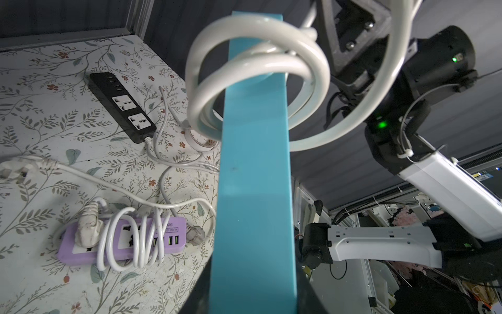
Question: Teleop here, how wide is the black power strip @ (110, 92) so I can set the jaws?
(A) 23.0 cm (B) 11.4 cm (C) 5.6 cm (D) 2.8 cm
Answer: C

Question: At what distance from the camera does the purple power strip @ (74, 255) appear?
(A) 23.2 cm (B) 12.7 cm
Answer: A

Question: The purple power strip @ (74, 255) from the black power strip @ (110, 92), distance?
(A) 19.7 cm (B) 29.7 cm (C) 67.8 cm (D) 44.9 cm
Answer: B

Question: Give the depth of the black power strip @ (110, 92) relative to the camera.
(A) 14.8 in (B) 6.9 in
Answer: A

